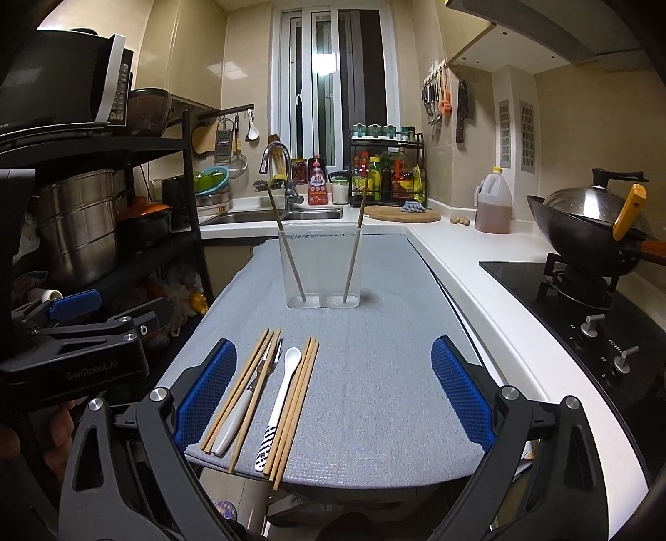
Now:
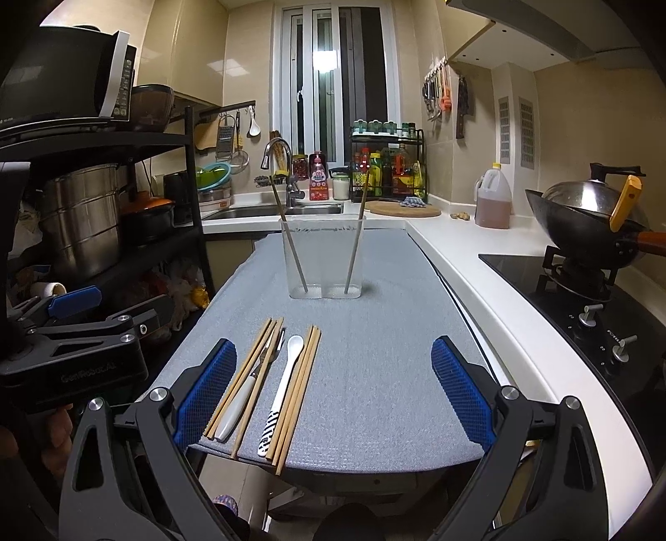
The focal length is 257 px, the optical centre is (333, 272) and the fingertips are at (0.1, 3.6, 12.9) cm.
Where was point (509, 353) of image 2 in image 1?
[509, 365]
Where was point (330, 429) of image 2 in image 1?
[328, 444]
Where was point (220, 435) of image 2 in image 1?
[217, 449]
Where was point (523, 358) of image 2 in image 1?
[523, 370]
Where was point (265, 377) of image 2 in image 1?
[262, 390]
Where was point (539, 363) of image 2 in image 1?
[539, 376]
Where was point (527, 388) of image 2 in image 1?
[526, 393]
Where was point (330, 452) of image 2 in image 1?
[328, 468]
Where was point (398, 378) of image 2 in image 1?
[397, 391]
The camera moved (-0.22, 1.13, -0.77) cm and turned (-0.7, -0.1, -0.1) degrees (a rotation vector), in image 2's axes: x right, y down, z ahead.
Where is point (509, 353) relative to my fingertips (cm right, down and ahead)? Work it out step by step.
In image 1: (509, 365)
Lens distortion: too large to triangulate
Depth ≈ 26.0 cm
Right of the camera ≈ 22.7 cm
Down from the camera ≈ 10.3 cm
From the fingertips = (right, down, depth) − fingertips = (22.7, 10.3, 26.0) − (0.1, 3.6, 12.9) = (22.6, 6.7, 13.1) cm
Would the fingertips close on that exact spot? no
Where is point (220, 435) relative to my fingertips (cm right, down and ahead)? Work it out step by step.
In image 1: (217, 449)
Lens distortion: too large to triangulate
Depth ≈ 20.8 cm
Right of the camera ≈ -11.7 cm
Down from the camera ≈ 16.9 cm
From the fingertips = (right, down, depth) − fingertips = (-11.7, 16.9, 20.8) − (0.1, 3.6, 12.9) = (-11.8, 13.3, 7.9) cm
Would the fingertips close on that exact spot? no
